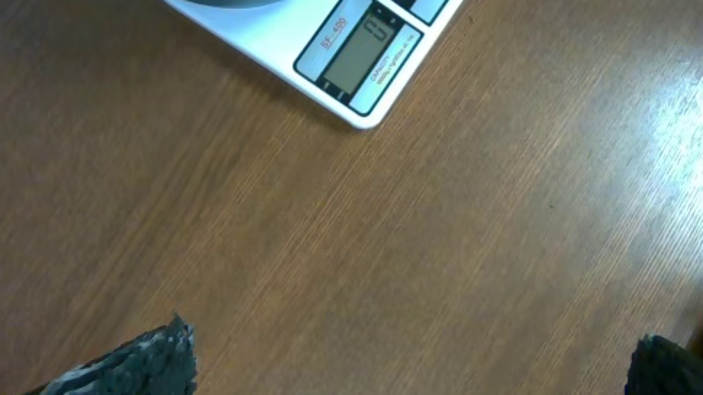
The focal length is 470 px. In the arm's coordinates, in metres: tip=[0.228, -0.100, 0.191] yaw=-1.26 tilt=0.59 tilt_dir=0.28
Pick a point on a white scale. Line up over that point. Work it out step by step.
White scale: at (342, 38)
Going straight down, the gripper lands at: (408, 287)
Gap right in the image ≈ -0.044 m
Gap up in the image ≈ 0.155 m
Image right, in the arm's axes = (cos(yaw), sin(yaw)) = (cos(-1.26), sin(-1.26)) = (0.306, -0.952)
Image up, in the arm's axes = (-sin(yaw), cos(yaw)) = (0.952, 0.306)
Move = gap right * image right + gap up * image up = -0.044 * (0.306, -0.952) + 0.155 * (0.952, 0.306) = (0.134, 0.089) m
New position = tip + move = (0.228, -0.100) + (0.134, 0.089) = (0.362, -0.011) m
Distance to move = sqrt(0.134^2 + 0.089^2) = 0.161 m
Lined up to begin with (within 0.02 m)? 0.161 >= 0.02, so no
